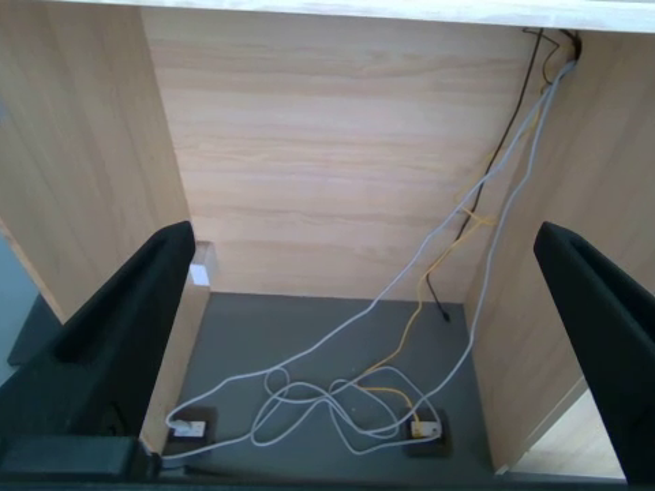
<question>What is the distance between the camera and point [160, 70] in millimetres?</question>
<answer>~848 mm</answer>
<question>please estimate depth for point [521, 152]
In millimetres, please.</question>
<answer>~924 mm</answer>
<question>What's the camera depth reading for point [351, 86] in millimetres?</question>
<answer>~858 mm</answer>
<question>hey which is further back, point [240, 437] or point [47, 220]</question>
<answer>Point [240, 437]</answer>
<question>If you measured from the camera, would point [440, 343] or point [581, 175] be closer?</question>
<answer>Point [581, 175]</answer>
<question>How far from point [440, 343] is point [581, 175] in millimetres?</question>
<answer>~598 mm</answer>
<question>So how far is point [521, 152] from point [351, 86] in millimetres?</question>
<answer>~366 mm</answer>
